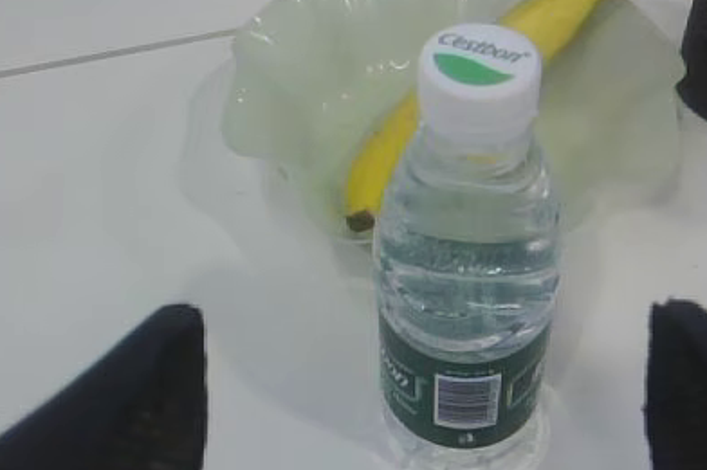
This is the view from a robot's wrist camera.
To centre the bottle at pixel x=468, y=224 in view, should the wrist camera pan left or right?
=> right
Which of the bottle at pixel x=468, y=224 or the banana has the larger y coordinate if y increases downward in the image?
=> the bottle
Which of the bottle at pixel x=468, y=224 or the banana could a straight wire from the camera reach using the shorter length?
=> the bottle
To get farther from the banana, which way should the gripper slide sideways in the camera's view, right or left?
=> left
Turning the image 90 degrees clockwise, in which half would the banana land, bottom or top?
=> bottom
If the camera pans right, will the bottle at pixel x=468, y=224 drift toward the middle of the frame?
=> yes
